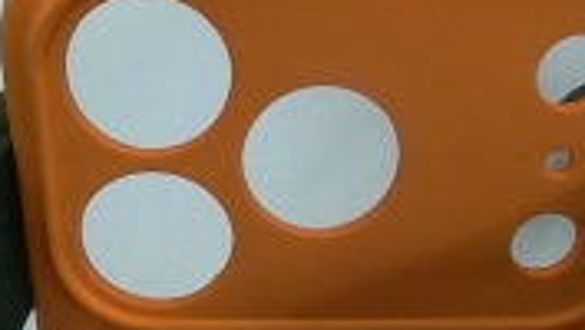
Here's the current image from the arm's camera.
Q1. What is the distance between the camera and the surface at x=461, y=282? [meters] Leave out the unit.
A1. 0.085

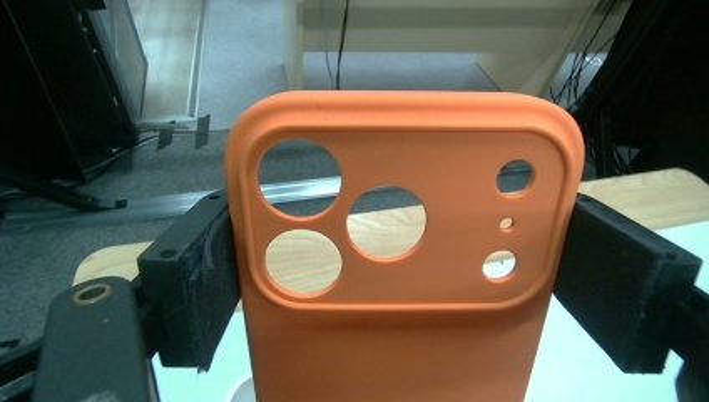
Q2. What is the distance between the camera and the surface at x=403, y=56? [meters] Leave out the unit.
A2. 2.164

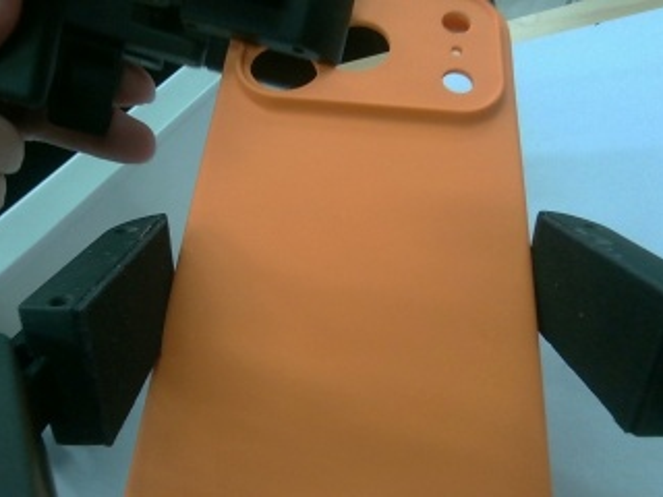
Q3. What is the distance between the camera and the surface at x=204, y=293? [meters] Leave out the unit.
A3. 0.087

